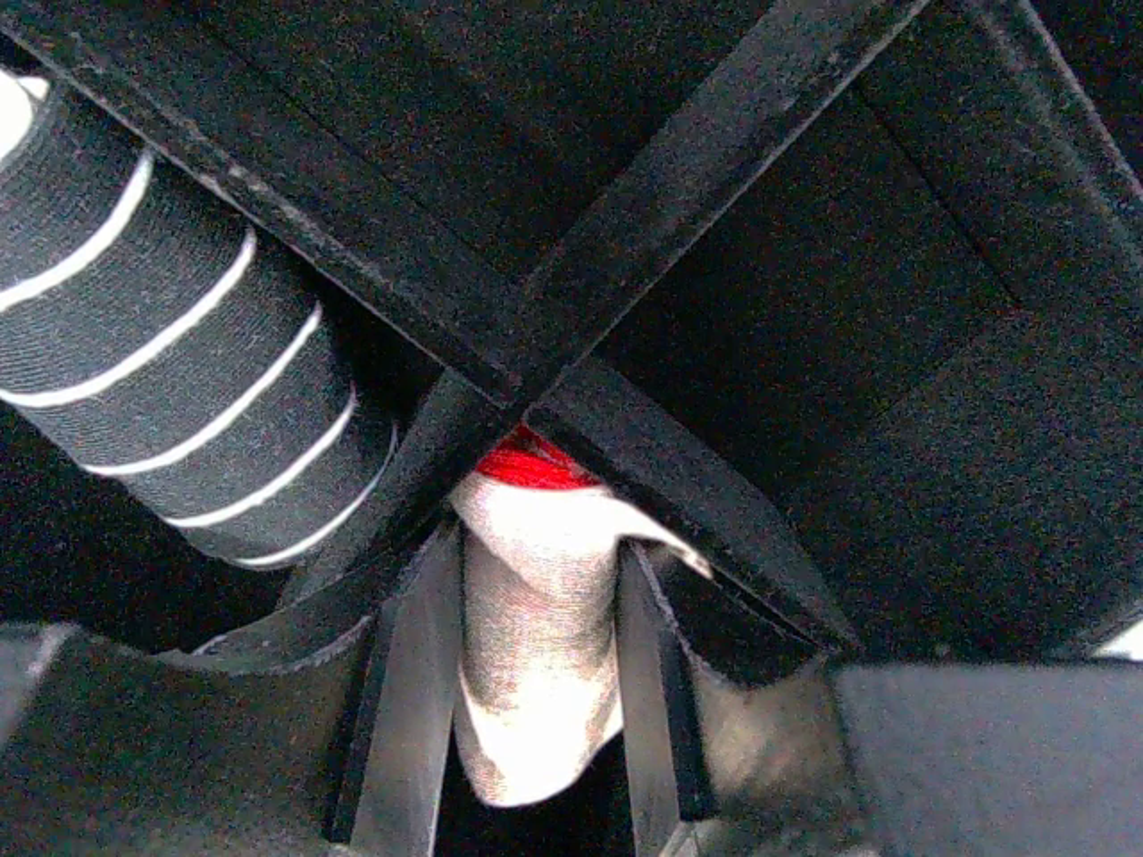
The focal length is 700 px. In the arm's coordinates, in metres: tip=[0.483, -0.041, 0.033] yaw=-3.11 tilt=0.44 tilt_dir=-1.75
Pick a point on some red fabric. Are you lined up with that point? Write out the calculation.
Red fabric: at (525, 463)
Going straight down, the gripper lands at: (541, 516)
Offset right in the picture ≈ -0.004 m
Offset up in the picture ≈ 0.027 m
Picture right, in the arm's axes = (cos(yaw), sin(yaw)) = (cos(-3.11), sin(-3.11)) = (-1.000, -0.032)
Picture up, in the arm's axes = (-sin(yaw), cos(yaw)) = (0.032, -1.000)
Move = offset right × picture right + offset up × picture up = -0.004 × (-1.000, -0.032) + 0.027 × (0.032, -1.000) = (0.005, -0.027) m
Goal = tip + move = (0.483, -0.041) + (0.005, -0.027) = (0.488, -0.068) m
Length of the move = √(0.005² + (-0.027)²) = 0.027 m
Lined up (within 0.02 m)? 0.027 ≥ 0.02, so no
